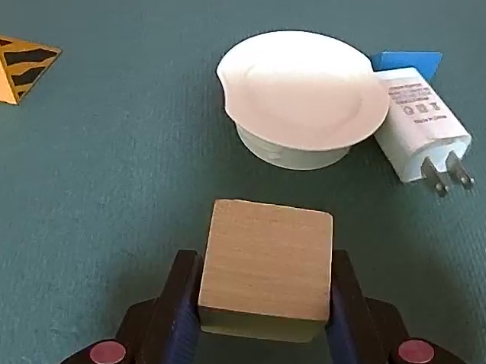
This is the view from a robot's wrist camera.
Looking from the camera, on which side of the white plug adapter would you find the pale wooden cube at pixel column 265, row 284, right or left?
left
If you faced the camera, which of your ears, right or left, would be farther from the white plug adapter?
right
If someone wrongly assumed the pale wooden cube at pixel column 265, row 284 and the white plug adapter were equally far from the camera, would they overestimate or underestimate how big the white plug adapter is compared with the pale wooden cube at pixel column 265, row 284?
underestimate
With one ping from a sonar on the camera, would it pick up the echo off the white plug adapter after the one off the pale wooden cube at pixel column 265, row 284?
yes
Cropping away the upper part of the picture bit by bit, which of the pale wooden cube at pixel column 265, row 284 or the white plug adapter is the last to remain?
the pale wooden cube
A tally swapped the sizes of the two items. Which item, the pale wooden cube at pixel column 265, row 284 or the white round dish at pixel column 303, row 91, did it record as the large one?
the pale wooden cube
